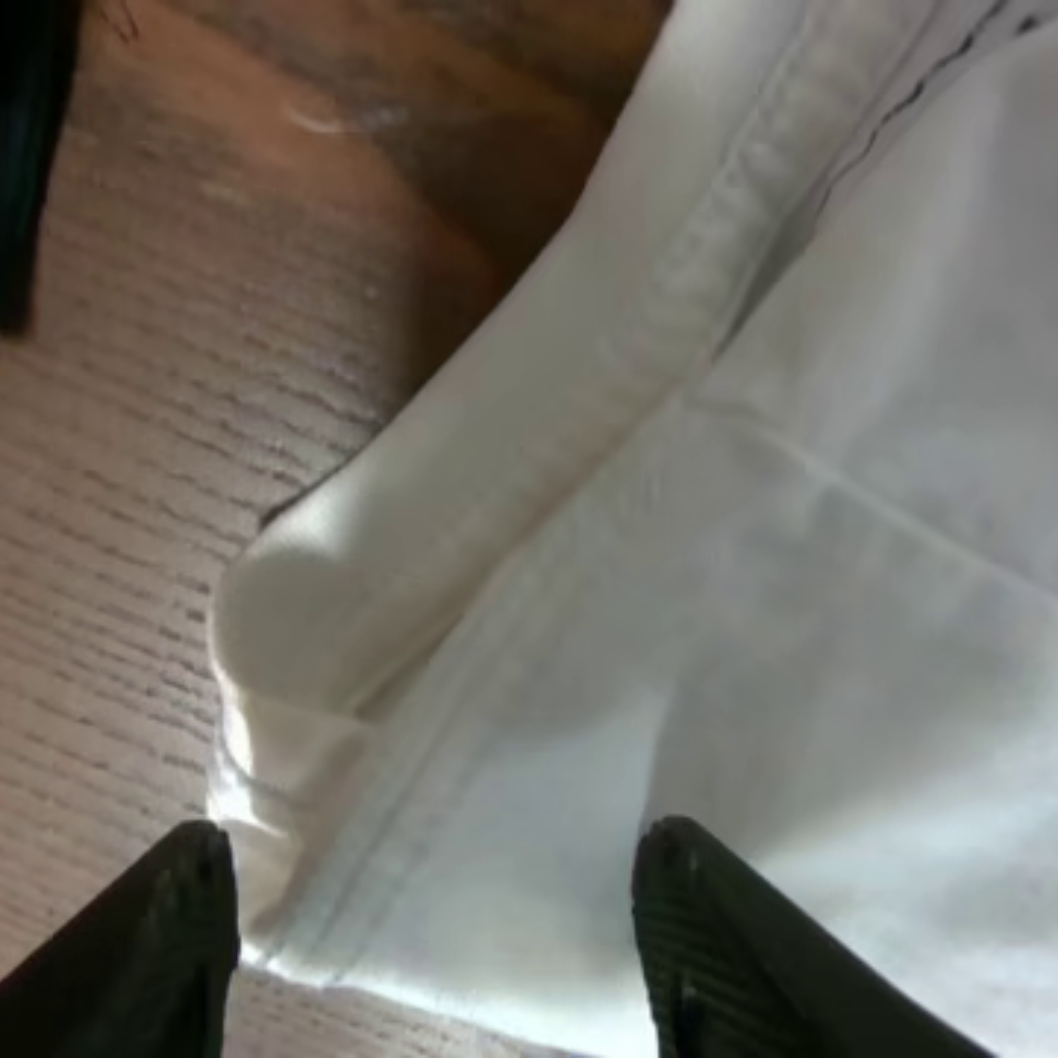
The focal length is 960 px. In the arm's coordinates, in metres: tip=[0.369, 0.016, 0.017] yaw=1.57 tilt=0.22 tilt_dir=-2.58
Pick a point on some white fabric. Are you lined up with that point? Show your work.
White fabric: pixel (836, 553)
Where the gripper would land: (442, 803)
Error right in the picture ≈ 0.041 m
Error up in the picture ≈ 0.029 m
Picture right, in the arm's axes = (cos(yaw), sin(yaw)) = (cos(1.57), sin(1.57)) = (0.001, 1.000)
Picture up, in the arm's axes = (-sin(yaw), cos(yaw)) = (-1.000, 0.001)
Move = error right * picture right + error up * picture up = 0.041 * (0.001, 1.000) + 0.029 * (-1.000, 0.001) = (-0.029, 0.041) m
New position = tip + move = (0.369, 0.016) + (-0.029, 0.041) = (0.340, 0.057) m
Length of the move = sqrt((-0.029)^2 + 0.041^2) = 0.050 m
Lined up (within 0.02 m)? 0.050 >= 0.02, so no
